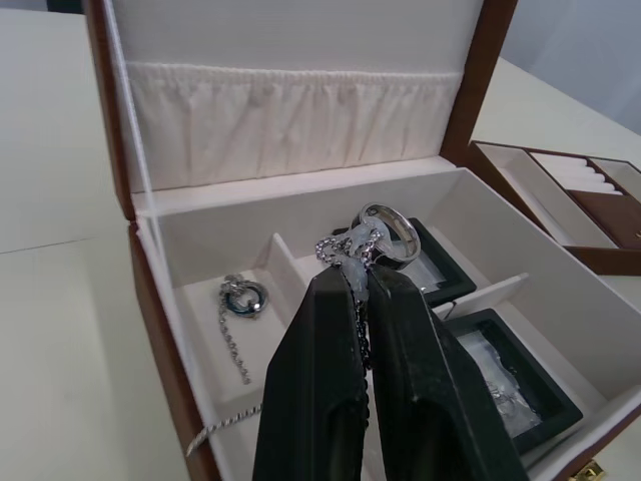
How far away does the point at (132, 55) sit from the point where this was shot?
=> About 16.5 centimetres.
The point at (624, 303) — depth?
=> About 20.3 centimetres.
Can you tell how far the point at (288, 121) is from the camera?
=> About 21.4 centimetres.
